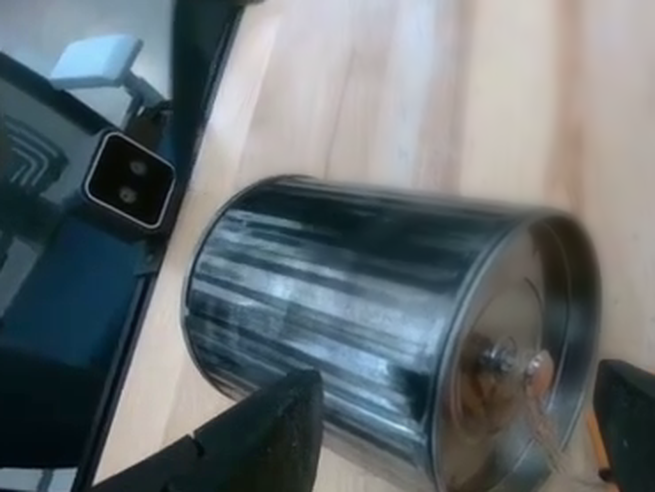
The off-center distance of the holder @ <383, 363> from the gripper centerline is 14 millimetres left.
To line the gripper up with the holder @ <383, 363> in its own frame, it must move 1 millimetre up.
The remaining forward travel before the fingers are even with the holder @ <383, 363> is 7 millimetres.
